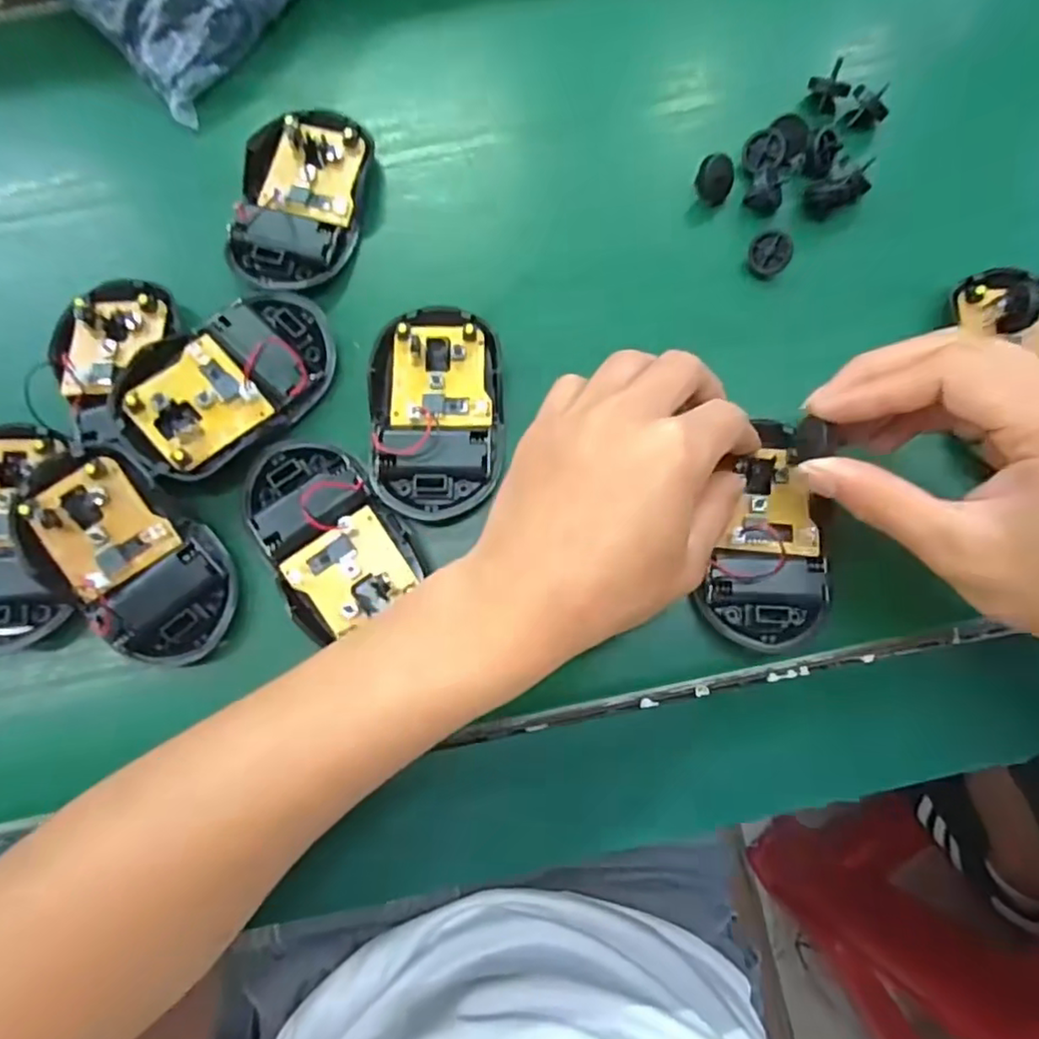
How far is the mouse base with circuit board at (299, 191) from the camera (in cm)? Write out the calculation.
Endpoints: (300, 110), (300, 292)
Actual size ~ 8.7 cm
Size in the image = 292 - 110 = 182 px
Focal length ~ 640 px
Depth = focal length * actual size / size in the image = 640 * 8.7 / 182 = 30.6 cm
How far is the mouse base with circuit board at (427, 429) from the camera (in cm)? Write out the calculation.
Endpoints: (433, 306), (442, 525)
Actual size ~ 9.5 cm
Size in the image = sqrt((442 - 433)**2 + (525 - 306)**2) = 219 px
Depth = focal length * actual size / size in the image = 640 * 9.5 / 219 = 27.8 cm
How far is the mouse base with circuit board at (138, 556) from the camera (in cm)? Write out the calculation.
Endpoints: (29, 473), (221, 644)
Actual size ~ 10.6 cm
Size in the image = sqrt((221 - 29)**2 + (644 - 473)**2) = 257 px
Depth = focal length * actual size / size in the image = 640 * 10.6 / 257 = 26.4 cm
